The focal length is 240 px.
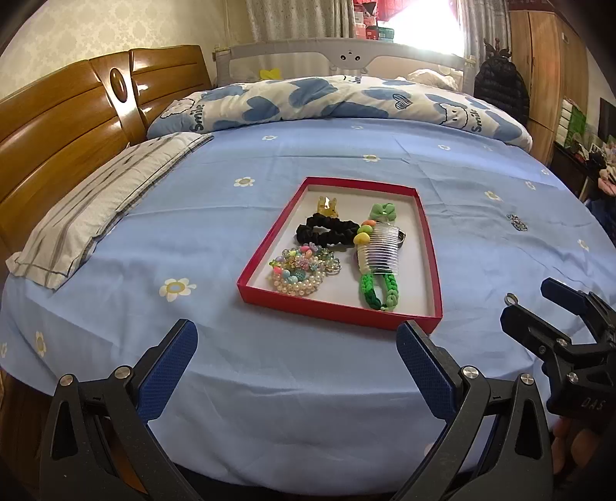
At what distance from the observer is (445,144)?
656 millimetres

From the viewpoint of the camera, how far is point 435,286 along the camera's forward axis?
0.746ft

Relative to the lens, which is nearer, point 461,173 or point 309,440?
point 309,440

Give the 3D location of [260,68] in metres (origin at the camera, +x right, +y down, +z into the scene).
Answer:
(-0.263, -1.327, 1.313)

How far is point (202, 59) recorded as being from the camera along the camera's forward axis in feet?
3.903

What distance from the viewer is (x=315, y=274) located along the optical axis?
27.2 centimetres

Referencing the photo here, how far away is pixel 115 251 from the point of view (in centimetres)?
34.5

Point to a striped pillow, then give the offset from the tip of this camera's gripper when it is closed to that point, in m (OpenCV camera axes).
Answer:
(104,200), offset (-0.452, -0.160, 0.282)

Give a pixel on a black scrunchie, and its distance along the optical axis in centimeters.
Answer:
(327, 230), 33.9 centimeters

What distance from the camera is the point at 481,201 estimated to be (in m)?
0.396

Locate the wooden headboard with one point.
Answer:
(58,127)

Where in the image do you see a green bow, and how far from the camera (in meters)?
(381,211), 0.355 meters

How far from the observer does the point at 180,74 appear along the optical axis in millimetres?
1024

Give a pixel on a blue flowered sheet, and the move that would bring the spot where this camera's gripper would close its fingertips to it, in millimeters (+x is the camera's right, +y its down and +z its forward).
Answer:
(270, 366), offset (-24, 66, 66)

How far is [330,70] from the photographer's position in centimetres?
126.2

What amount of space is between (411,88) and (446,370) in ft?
4.059

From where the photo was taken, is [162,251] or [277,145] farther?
[277,145]

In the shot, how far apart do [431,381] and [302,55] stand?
5.936 feet

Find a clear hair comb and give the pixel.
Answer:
(379, 246)

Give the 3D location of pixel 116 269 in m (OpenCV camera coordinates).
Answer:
(-0.296, 0.025, 0.307)

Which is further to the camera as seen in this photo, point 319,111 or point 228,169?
point 319,111

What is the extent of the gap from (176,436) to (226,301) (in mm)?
159

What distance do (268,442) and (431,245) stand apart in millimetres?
282
